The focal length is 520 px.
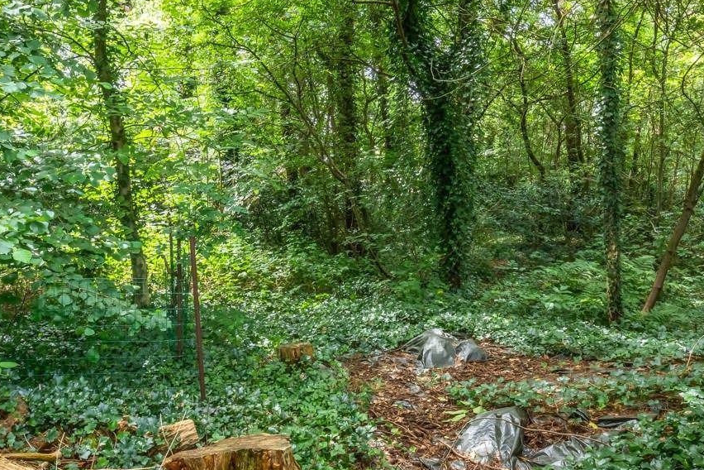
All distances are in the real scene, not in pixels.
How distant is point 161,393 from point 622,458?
3460mm

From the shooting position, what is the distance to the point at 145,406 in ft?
13.8

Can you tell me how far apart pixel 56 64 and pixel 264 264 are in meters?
6.94

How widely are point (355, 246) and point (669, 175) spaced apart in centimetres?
898

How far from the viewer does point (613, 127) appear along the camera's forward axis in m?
7.66

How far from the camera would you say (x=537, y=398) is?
471 cm

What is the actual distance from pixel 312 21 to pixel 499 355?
6.62 meters

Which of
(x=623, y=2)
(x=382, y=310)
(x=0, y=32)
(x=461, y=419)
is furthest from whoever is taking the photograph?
(x=623, y=2)

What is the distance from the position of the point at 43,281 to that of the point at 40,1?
2334mm

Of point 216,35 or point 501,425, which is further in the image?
point 216,35

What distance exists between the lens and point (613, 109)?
24.9 feet

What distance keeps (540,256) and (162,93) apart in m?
8.28

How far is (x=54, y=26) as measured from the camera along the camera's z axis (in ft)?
13.9

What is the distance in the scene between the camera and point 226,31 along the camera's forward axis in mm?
9105

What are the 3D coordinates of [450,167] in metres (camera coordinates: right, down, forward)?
(1.55, -1.17, 8.59)

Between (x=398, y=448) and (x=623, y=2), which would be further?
(x=623, y=2)

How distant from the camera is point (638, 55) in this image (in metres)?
9.37

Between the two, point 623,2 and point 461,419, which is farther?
point 623,2

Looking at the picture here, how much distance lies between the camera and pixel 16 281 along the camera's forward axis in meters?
4.18

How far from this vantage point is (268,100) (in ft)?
34.9

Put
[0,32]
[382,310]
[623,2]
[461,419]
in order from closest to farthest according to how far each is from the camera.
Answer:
[0,32]
[461,419]
[382,310]
[623,2]

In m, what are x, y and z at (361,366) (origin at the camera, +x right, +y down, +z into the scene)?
(0.05, 1.39, 5.85)

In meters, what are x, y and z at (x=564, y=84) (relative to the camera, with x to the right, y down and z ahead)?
(4.91, -3.61, 12.31)
